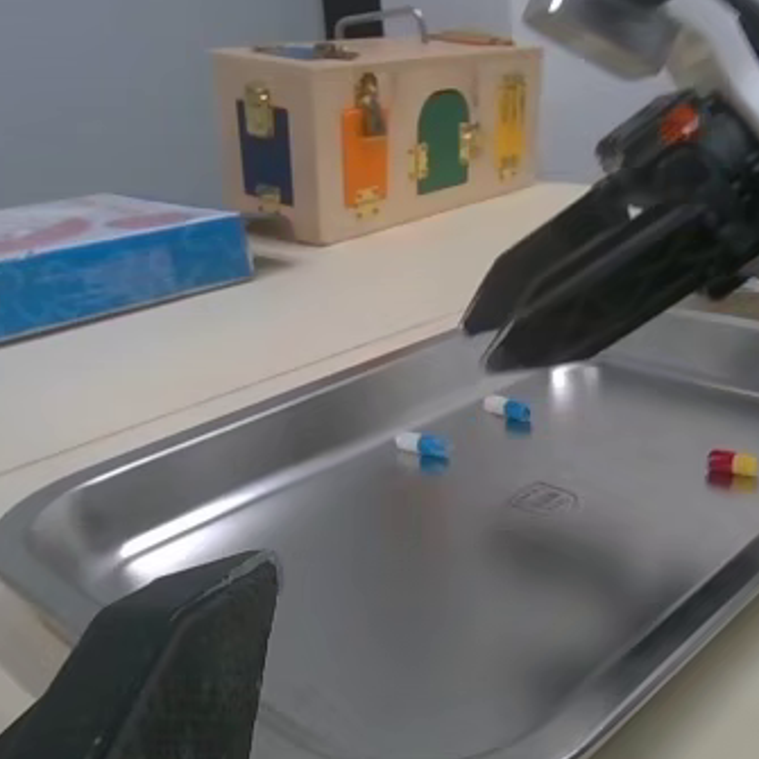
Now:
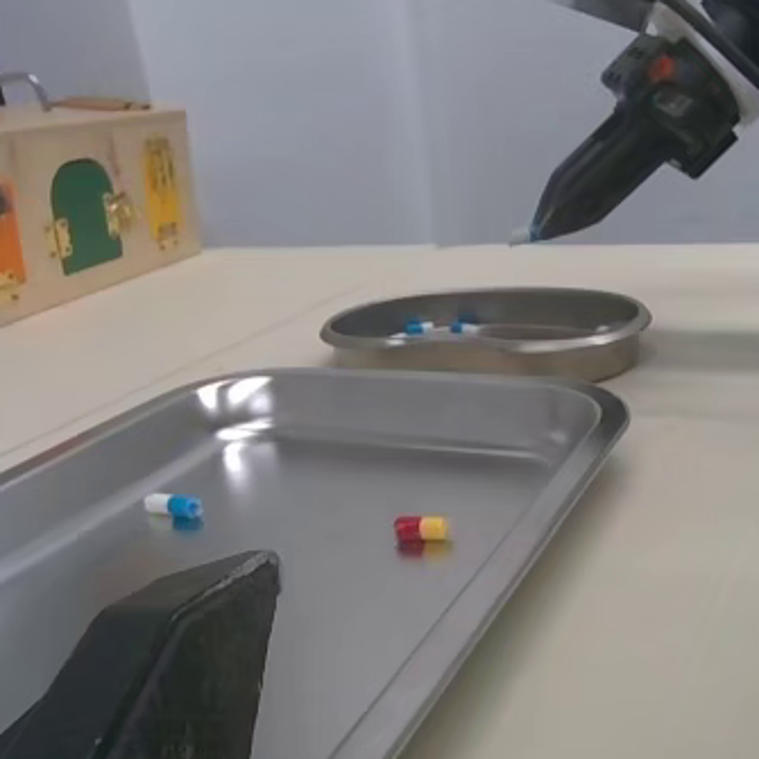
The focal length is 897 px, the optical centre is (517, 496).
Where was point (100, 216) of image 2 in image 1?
[455, 143]
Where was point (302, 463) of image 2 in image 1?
[623, 390]
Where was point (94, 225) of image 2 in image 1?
[448, 151]
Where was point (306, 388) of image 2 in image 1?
hidden
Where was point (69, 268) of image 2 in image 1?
[422, 189]
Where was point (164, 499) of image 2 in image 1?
[501, 401]
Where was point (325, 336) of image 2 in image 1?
hidden
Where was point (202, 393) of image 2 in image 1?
hidden
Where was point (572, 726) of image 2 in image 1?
out of view
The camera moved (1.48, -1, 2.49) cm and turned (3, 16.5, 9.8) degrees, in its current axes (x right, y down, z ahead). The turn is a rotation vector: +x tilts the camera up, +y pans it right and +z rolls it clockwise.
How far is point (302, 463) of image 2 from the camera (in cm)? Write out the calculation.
Same point in image 1: (623, 390)
Lens distortion: small
Without the rotation = (623, 390) rotated by (-3, -16.5, -9.8) degrees = (348, 442)
Shift in x = 348 - 302 = 46 px
Pixels from centre = 348 - 517 = -169 px
Depth = (focal length * move right - pixels from centre * move ahead) / shift = (897 * 1.48 - (-169) * 2.49) / 46 = (1327.56 - (-420.81)) / 46 = 1748.37 / 46 = 38.0 cm
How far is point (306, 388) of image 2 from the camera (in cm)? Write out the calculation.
Same point in image 1: hidden, so can't triangulate
Estimated depth ≈ 40.2 cm
